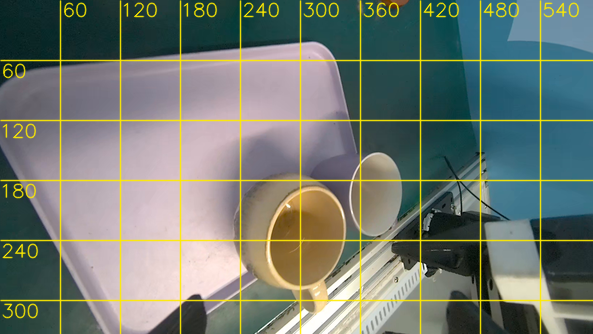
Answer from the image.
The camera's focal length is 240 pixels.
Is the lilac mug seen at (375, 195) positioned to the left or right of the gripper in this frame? right
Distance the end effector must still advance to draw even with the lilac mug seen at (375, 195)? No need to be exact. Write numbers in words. twenty centimetres
